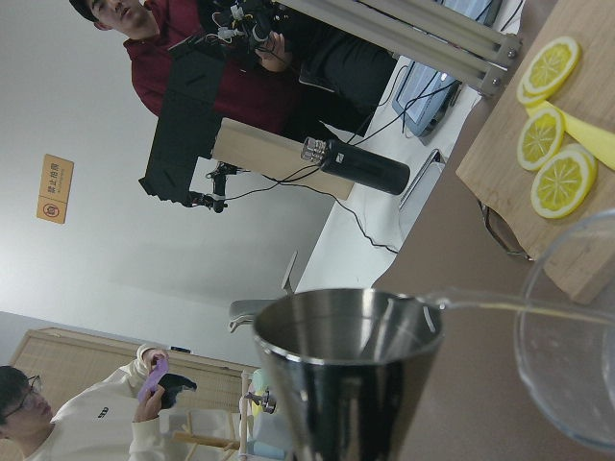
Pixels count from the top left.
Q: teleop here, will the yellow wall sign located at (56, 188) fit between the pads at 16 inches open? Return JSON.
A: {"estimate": true}
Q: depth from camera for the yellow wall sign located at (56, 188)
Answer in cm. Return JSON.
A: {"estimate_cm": 250.4}
